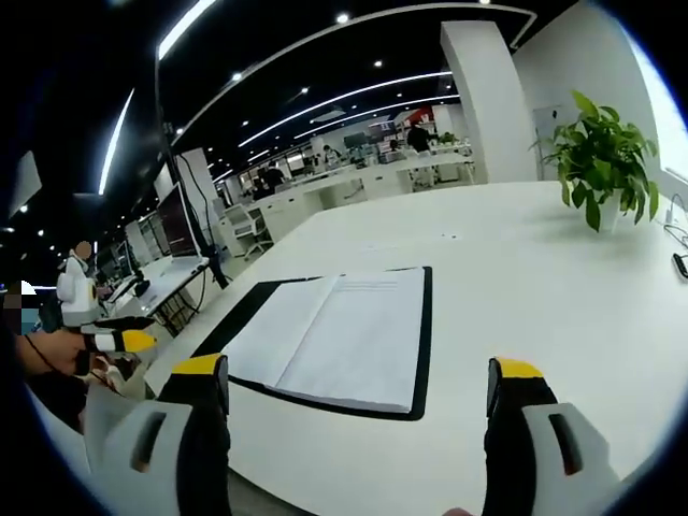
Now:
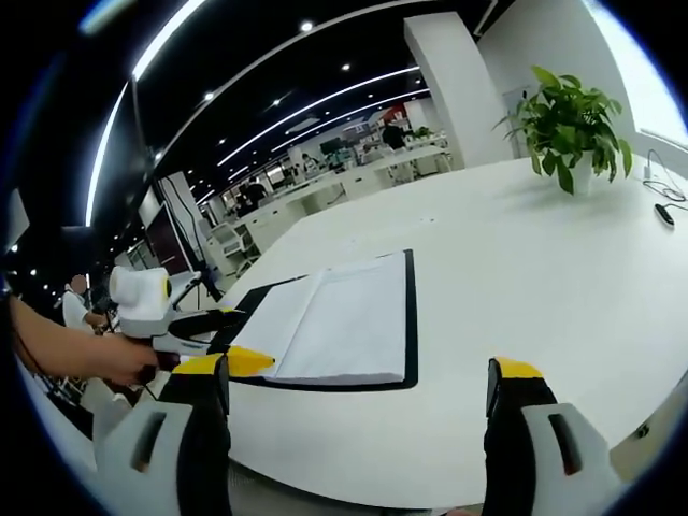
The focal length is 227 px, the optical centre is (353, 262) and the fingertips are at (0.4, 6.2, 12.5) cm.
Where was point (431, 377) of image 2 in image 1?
[438, 411]
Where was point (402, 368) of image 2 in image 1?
[410, 399]
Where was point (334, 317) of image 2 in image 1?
[344, 332]
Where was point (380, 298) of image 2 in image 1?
[394, 317]
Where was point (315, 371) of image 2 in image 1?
[319, 389]
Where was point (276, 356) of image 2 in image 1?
[279, 364]
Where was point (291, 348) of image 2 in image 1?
[296, 359]
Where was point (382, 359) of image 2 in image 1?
[391, 385]
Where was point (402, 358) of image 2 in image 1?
[411, 387]
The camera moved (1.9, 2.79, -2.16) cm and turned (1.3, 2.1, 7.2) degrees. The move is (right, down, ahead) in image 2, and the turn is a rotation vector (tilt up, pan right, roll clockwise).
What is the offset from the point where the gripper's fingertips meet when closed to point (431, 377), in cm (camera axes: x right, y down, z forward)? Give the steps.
Same point in image 1: (438, 411)
Lens distortion: too large to triangulate
Depth by eye ~ 22.0 cm
Right of the camera ~ 8.8 cm
Down from the camera ~ 12.9 cm
From the fingertips = (right, down, depth) - fingertips = (8.8, 12.9, 22.0) - (0.4, 6.2, 12.5) = (8.4, 6.7, 9.5) cm
Between the fingers? no
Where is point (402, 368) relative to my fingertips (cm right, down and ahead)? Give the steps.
Same point in image 1: (410, 399)
Lens distortion: too large to triangulate
Depth by eye ~ 23.5 cm
Right of the camera ~ 5.6 cm
Down from the camera ~ 12.0 cm
From the fingertips = (right, down, depth) - fingertips = (5.6, 12.0, 23.5) - (0.4, 6.2, 12.5) = (5.2, 5.8, 11.0) cm
Between the fingers? no
